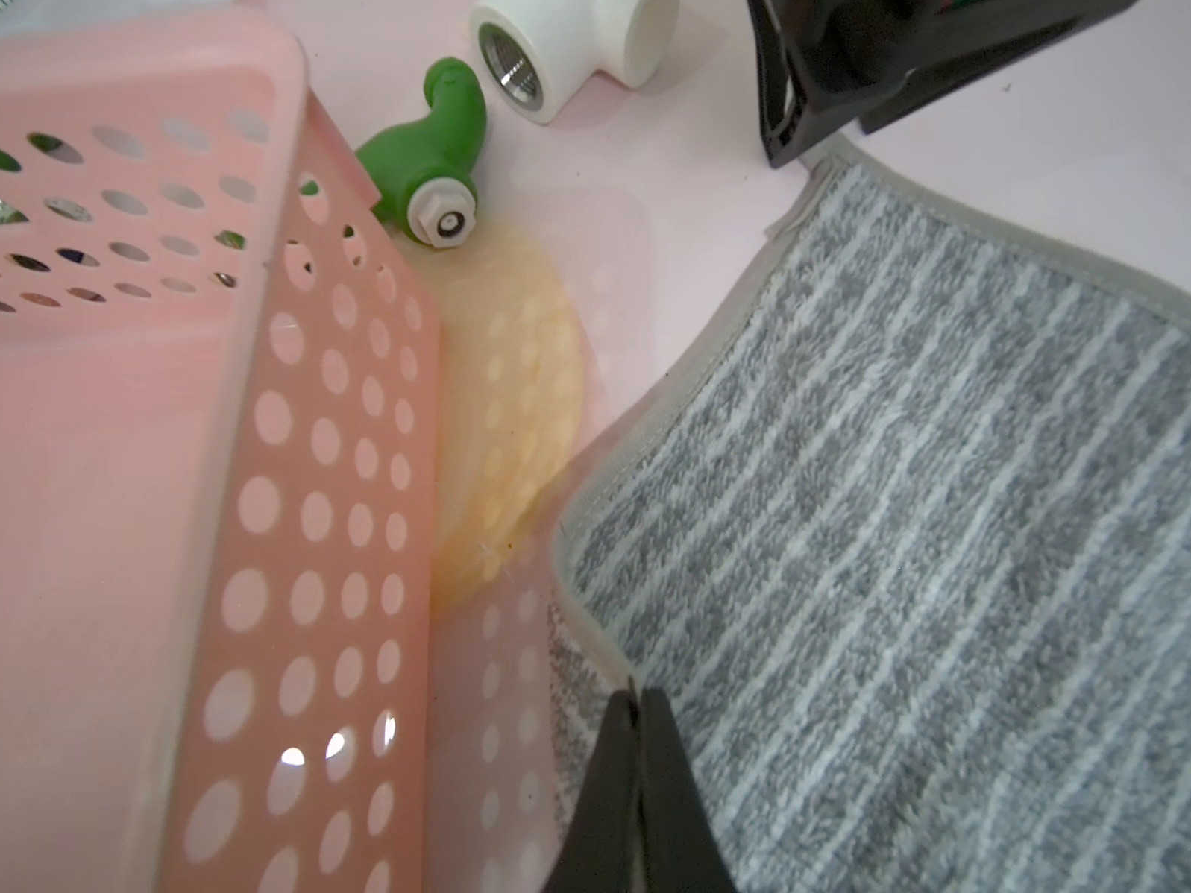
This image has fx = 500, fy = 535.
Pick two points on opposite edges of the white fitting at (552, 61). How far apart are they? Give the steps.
Actual span: about 6.3 cm
Edge pixels: (485, 61), (661, 61)
Span in pixels = 661 - 485 = 176 px
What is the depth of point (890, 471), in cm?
14.0
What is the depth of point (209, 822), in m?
0.070
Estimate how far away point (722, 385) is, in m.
0.152
